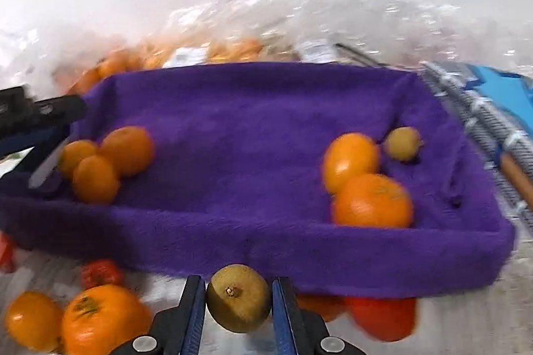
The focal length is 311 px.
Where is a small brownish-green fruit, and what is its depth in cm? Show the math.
Position in the image: (239, 298)
Edges: (238, 264), (238, 333)
Apparent span = 333 - 264 = 69 px
True span ≈ 2.5 cm
Depth = focal length × true span / apparent span = 311 × 2.5 / 69 = 11.3 cm
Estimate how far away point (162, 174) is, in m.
0.218
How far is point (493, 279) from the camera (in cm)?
12.0
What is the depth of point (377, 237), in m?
0.121
